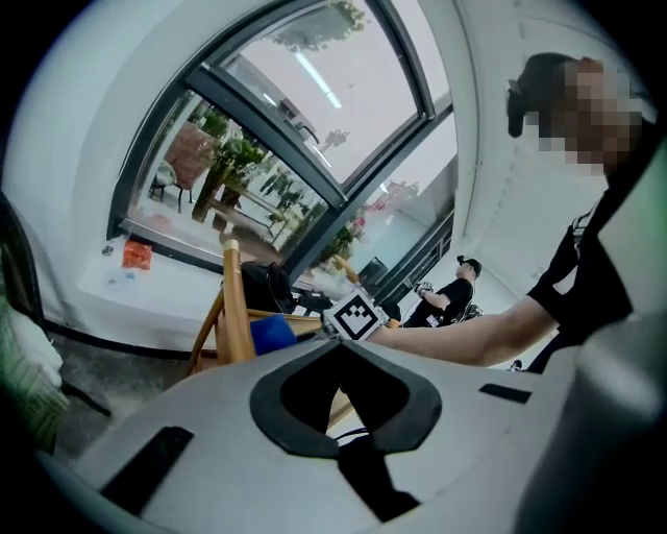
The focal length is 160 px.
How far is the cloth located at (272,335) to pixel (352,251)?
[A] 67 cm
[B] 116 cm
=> [B] 116 cm
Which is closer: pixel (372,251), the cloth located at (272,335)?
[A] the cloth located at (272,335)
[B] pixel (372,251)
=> [A] the cloth located at (272,335)
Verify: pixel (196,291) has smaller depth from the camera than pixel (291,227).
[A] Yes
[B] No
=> [A] Yes
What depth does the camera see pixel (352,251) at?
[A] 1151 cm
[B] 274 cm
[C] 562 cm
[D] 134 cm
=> [D] 134 cm
